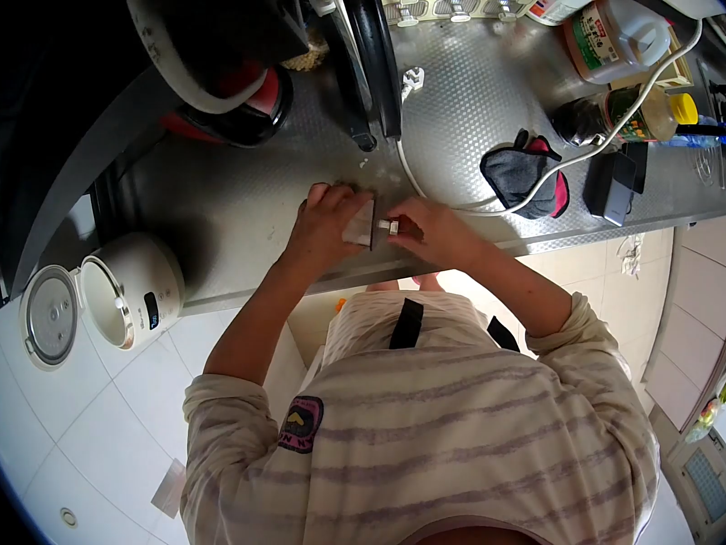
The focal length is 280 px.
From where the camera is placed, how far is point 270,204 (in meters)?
0.450

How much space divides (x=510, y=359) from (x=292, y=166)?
16.21 inches

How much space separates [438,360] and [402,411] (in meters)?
0.066

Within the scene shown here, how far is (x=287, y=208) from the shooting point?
44.9 centimetres

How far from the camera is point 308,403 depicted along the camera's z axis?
0.761 feet

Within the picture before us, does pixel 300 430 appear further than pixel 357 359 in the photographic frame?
No

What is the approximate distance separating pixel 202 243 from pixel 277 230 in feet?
0.577

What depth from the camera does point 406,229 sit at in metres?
0.361

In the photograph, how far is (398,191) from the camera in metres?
0.412

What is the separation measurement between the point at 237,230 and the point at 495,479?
0.512 m

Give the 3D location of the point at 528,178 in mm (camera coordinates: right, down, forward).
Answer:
(247, -143, 352)

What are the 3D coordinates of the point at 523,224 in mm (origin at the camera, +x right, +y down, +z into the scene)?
(265, -81, 406)

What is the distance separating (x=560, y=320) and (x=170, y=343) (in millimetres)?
897

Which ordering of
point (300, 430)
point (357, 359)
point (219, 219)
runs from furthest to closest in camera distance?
point (219, 219) > point (357, 359) > point (300, 430)

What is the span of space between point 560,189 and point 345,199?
0.352m

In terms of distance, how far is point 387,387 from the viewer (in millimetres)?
230

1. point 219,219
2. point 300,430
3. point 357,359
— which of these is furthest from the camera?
point 219,219

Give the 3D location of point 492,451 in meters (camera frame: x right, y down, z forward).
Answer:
(0.095, 0.137, 0.164)

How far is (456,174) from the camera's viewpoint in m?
0.708

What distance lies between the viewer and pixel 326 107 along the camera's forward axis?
15.19 inches

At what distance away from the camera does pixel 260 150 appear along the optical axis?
419mm

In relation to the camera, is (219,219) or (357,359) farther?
(219,219)
